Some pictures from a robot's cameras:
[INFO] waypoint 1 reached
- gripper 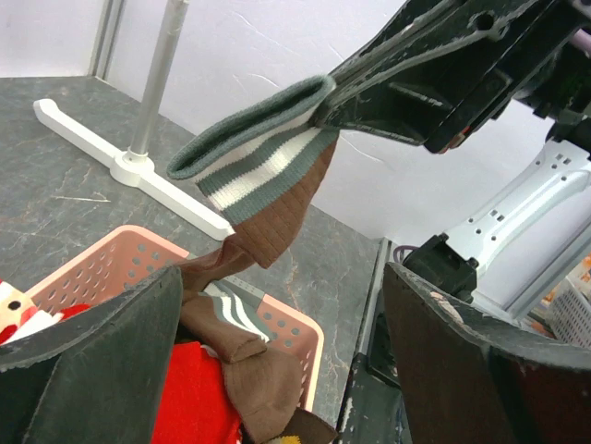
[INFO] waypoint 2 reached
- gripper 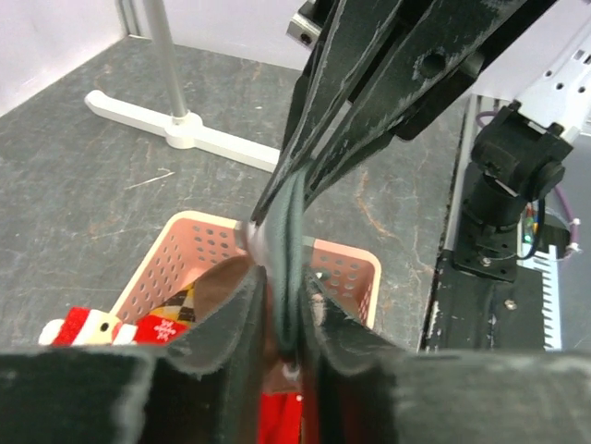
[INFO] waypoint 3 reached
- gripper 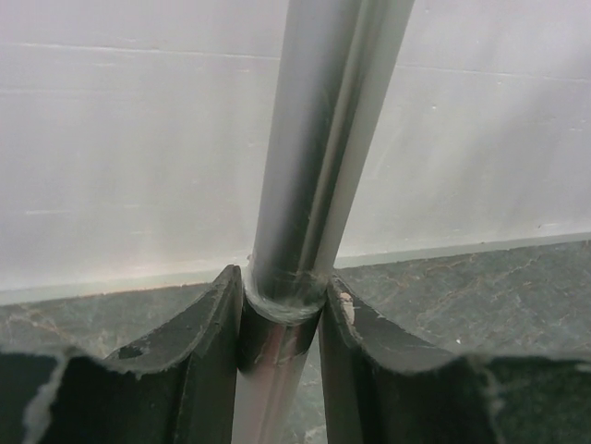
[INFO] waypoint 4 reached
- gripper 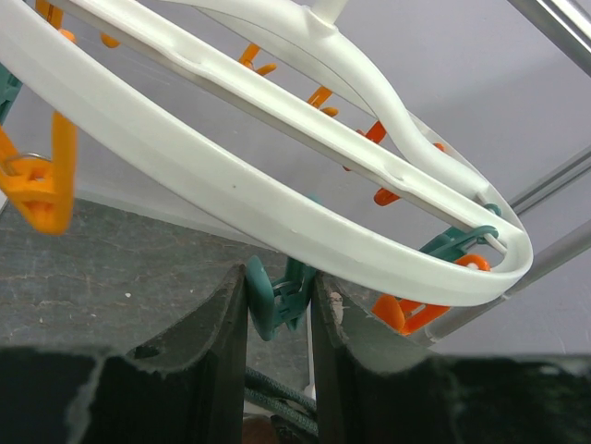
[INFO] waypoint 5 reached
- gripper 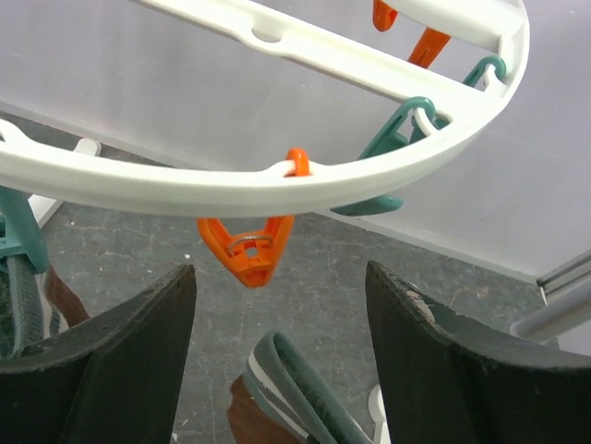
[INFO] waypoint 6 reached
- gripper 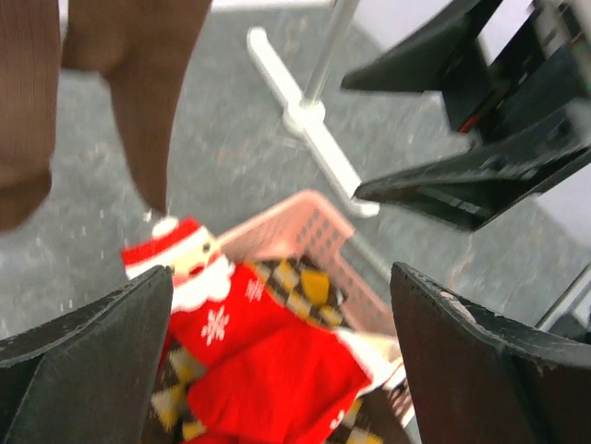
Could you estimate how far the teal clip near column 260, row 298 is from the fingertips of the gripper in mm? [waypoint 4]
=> I estimate 18 mm.
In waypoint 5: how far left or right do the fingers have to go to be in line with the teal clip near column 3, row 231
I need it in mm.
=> 93 mm to the left, roughly.
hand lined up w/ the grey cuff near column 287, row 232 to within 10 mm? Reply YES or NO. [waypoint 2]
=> NO.
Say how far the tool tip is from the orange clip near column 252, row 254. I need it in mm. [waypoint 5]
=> Estimated at 13 mm.
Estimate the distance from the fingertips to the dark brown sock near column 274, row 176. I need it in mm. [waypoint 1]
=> Looks like 45 mm.
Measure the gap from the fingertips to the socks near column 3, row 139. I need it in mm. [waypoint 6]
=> Close to 171 mm.
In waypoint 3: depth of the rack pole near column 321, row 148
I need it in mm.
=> 89 mm from the camera.
